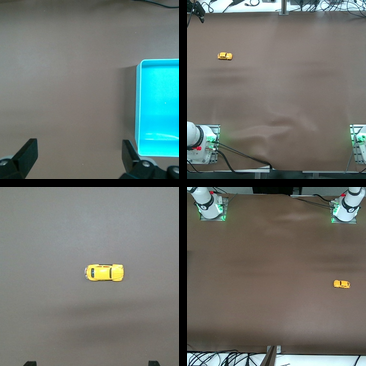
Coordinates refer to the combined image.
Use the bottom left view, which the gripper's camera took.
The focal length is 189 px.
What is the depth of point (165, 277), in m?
0.547
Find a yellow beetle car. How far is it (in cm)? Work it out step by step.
Pixel: (103, 273)
Opposite edges: (84, 273), (123, 273)
Size in the image = 123 - 84 = 39 px
True size ≈ 10.9 cm
Depth = focal length × true size / size in the image = 189 × 10.9 / 39 = 52.8 cm
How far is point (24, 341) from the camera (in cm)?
58.0
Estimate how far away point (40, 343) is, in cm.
58.2
